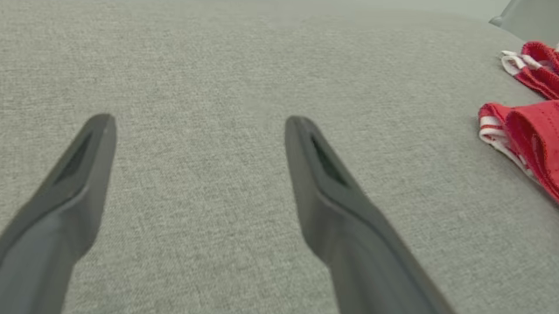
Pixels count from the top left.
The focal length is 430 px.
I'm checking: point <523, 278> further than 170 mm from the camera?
Yes
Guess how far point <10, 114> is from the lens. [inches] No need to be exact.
7 in
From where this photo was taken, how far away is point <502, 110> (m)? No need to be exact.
0.34 m
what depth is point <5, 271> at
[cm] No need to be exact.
6 cm
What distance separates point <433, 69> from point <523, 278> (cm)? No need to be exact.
21 cm
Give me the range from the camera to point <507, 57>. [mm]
458 mm
